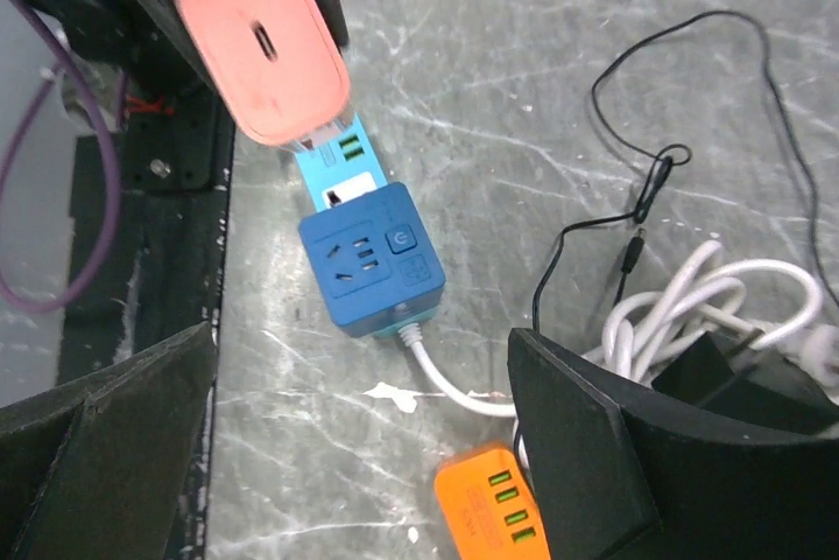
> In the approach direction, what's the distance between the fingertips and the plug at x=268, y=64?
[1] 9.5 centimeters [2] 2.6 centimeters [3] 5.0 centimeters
2
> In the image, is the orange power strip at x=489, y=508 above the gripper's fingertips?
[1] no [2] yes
1
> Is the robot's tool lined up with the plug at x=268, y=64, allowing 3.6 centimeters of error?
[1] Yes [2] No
2
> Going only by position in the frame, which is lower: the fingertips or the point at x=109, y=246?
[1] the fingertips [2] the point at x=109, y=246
1
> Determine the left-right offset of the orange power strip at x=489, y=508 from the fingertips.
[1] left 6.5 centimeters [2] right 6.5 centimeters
2
